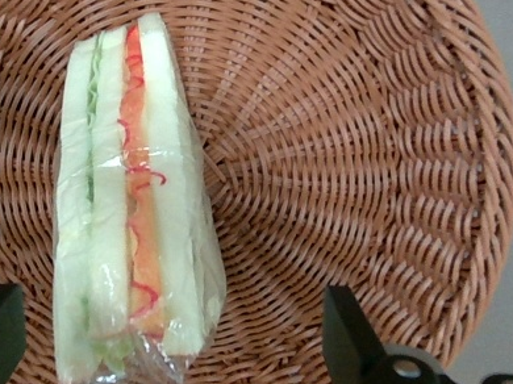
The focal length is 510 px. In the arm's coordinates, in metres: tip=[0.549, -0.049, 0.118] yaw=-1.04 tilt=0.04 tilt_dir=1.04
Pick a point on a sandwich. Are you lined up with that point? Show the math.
Sandwich: at (133, 229)
Going straight down, the gripper lands at: (177, 293)
Offset right in the image ~ -0.016 m
Offset up in the image ~ 0.018 m
Image right, in the arm's axes = (cos(yaw), sin(yaw)) = (cos(-1.04), sin(-1.04)) = (0.506, -0.862)
Image up, in the arm's axes = (-sin(yaw), cos(yaw)) = (0.862, 0.506)
Move = offset right * image right + offset up * image up = -0.016 * (0.506, -0.862) + 0.018 * (0.862, 0.506) = (0.007, 0.023) m
Goal = tip + move = (0.549, -0.049) + (0.007, 0.023) = (0.556, -0.026) m
Distance to move = sqrt(0.007**2 + 0.023**2) = 0.024 m
Lined up (within 0.02 m)? 0.024 >= 0.02, so no
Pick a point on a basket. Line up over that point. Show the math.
Basket: at (343, 71)
Going straight down, the gripper lands at: (177, 293)
Offset right in the image ~ 0.075 m
Offset up in the image ~ 0.070 m
Image right, in the arm's axes = (cos(yaw), sin(yaw)) = (cos(-1.04), sin(-1.04)) = (0.506, -0.862)
Image up, in the arm's axes = (-sin(yaw), cos(yaw)) = (0.862, 0.506)
Move = offset right * image right + offset up * image up = 0.075 * (0.506, -0.862) + 0.070 * (0.862, 0.506) = (0.098, -0.029) m
Goal = tip + move = (0.549, -0.049) + (0.098, -0.029) = (0.647, -0.078) m
Distance to move = sqrt(0.098**2 + (-0.029)**2) = 0.102 m
Lined up already (within 0.02 m)? 0.102 >= 0.02, so no
